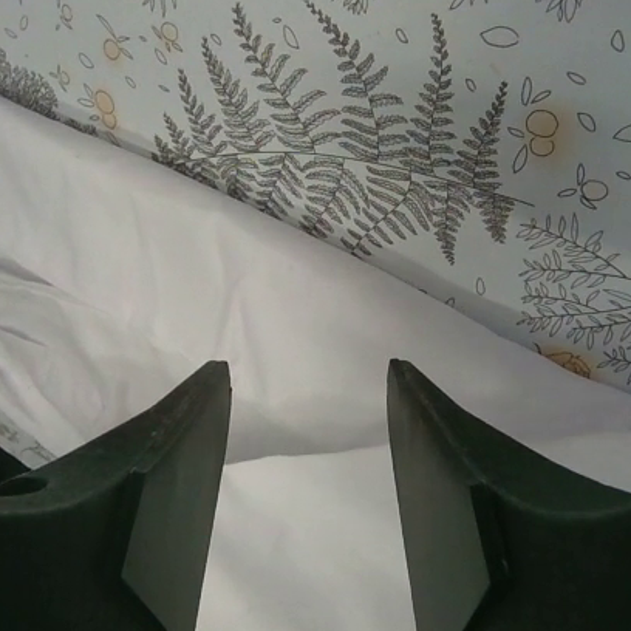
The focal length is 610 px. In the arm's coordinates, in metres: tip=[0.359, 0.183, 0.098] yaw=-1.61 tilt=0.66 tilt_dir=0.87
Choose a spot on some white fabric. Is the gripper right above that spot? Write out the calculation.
White fabric: at (56, 268)
Where the gripper would land: (432, 257)
Offset right in the image ≈ -0.202 m
Offset up in the image ≈ -0.051 m
Image right, in the arm's axes = (cos(yaw), sin(yaw)) = (cos(-1.61), sin(-1.61)) = (-0.039, -0.999)
Image up, in the arm's axes = (-sin(yaw), cos(yaw)) = (0.999, -0.039)
Move = offset right × image right + offset up × image up = -0.202 × (-0.039, -0.999) + (-0.051) × (0.999, -0.039) = (-0.043, 0.204) m
Target = tip + move = (0.359, 0.183) + (-0.043, 0.204) = (0.316, 0.387) m
Distance to move = √((-0.043)² + 0.204²) = 0.208 m
Lined up (within 0.02 m)? 0.208 ≥ 0.02, so no
